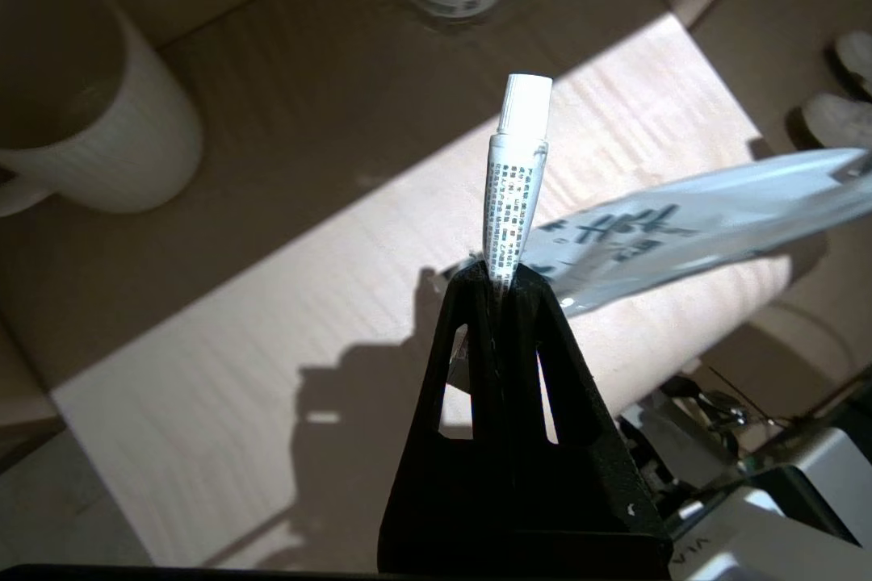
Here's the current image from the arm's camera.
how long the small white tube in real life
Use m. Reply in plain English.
0.047m end to end.
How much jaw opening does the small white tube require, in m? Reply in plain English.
The small white tube: about 0.012m.
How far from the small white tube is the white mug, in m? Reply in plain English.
Roughly 0.287m.
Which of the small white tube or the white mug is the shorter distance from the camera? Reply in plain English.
The small white tube is nearer.
